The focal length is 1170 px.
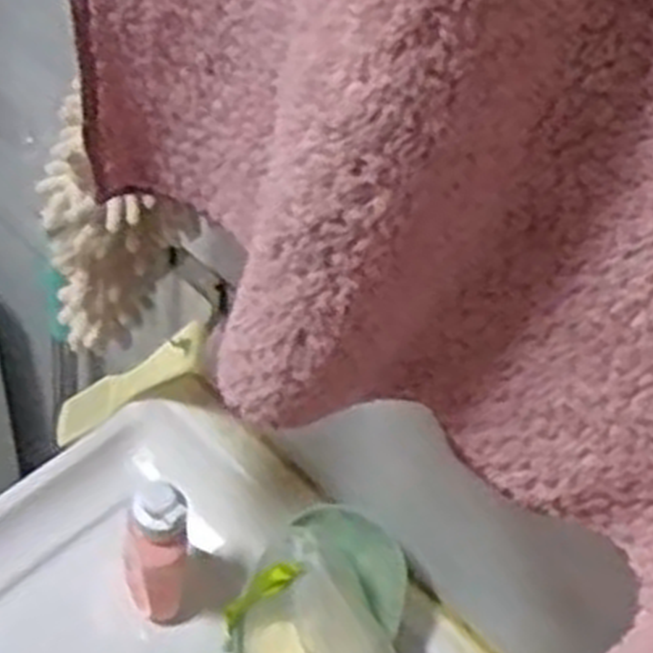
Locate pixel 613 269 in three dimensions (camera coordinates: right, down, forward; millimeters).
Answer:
(72, -15, 299)

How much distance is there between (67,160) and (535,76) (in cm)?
26.6

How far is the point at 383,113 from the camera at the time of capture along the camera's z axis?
0.266 metres

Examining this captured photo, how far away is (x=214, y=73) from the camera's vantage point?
15.28 inches

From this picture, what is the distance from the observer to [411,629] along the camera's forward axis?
69.6cm

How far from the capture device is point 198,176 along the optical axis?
42.9 centimetres

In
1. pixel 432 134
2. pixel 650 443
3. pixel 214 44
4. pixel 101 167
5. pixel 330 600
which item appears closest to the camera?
pixel 432 134

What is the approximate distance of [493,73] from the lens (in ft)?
0.850

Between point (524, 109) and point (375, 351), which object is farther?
point (375, 351)

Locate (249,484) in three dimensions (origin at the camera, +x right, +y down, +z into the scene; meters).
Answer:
(-0.050, 0.102, 0.754)

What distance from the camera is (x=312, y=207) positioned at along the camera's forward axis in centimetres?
29.9

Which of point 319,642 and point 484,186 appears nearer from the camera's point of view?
point 484,186

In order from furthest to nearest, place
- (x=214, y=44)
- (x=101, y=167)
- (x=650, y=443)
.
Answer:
(x=101, y=167) > (x=214, y=44) > (x=650, y=443)

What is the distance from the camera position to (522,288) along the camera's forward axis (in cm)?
33.2

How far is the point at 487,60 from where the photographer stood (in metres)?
0.255

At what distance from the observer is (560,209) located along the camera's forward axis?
303mm

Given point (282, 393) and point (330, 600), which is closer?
point (282, 393)

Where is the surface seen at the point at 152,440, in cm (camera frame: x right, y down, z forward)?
(-11.4, 7.5, 76.0)

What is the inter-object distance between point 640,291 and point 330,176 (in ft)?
0.269

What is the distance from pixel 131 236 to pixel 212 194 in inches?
3.09

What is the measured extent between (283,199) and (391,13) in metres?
0.071

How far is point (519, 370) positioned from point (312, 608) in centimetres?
33.3

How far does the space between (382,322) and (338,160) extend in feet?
0.211
